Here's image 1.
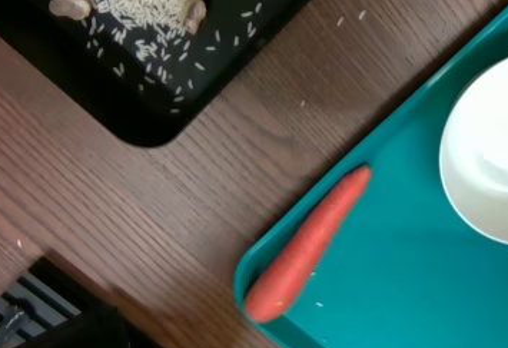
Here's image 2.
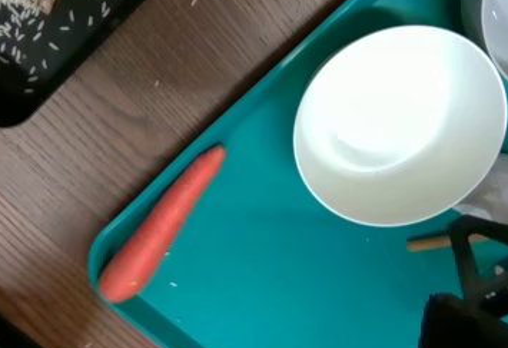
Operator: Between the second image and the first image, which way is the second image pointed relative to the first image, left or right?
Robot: right
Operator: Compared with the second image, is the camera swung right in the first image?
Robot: no
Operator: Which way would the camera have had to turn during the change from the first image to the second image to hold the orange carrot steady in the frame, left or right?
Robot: left
